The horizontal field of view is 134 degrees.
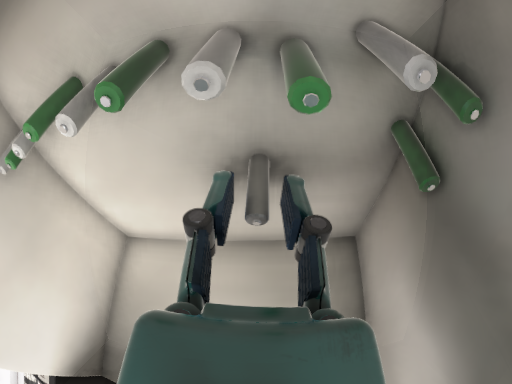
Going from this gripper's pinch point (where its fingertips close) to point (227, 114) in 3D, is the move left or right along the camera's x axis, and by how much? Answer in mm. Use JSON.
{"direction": "left", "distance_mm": 18}

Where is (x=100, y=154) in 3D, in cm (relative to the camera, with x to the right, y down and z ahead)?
(-13.2, -3.2, 15.0)

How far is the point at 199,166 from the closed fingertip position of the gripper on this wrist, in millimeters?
56

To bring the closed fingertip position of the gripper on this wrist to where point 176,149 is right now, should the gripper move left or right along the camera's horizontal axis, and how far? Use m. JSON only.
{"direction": "left", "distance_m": 0.058}

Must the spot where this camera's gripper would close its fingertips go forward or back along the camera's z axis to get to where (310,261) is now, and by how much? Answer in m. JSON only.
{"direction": "back", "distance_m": 0.052}

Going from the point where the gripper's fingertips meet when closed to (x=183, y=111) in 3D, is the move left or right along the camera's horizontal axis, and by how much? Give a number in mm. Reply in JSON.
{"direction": "left", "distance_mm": 45}

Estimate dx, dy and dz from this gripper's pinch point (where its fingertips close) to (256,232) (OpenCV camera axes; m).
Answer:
(0.000, 0.041, 0.114)

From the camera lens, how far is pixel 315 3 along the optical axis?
0.068 meters

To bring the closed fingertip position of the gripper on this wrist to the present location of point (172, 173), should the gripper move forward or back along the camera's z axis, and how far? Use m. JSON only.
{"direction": "forward", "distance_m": 0.033}

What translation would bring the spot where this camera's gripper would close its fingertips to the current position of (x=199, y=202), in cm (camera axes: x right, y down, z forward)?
(-5.5, 0.4, 6.7)

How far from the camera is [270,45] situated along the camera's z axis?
8.7cm

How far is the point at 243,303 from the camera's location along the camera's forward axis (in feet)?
0.740

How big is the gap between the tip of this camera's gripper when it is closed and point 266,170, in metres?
0.021

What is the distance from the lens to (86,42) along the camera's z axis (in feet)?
0.246

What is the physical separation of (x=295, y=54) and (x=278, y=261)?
0.741 ft

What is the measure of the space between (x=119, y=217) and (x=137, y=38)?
23.0 cm

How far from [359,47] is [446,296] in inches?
5.43

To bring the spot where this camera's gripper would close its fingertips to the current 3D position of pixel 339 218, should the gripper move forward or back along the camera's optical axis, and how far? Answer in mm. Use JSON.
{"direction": "forward", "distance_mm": 81}

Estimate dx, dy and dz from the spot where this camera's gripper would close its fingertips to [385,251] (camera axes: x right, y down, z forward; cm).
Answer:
(11.3, 4.7, 2.8)

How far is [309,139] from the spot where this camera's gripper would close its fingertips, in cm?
5.2
